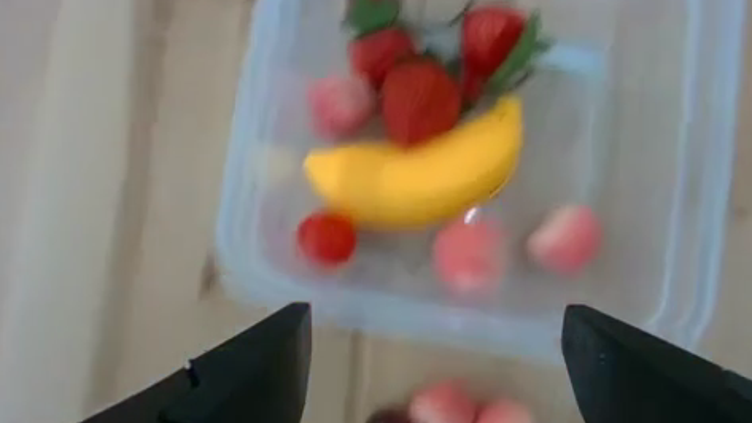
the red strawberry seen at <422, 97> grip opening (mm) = 32
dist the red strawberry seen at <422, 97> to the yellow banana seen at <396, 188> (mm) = 40
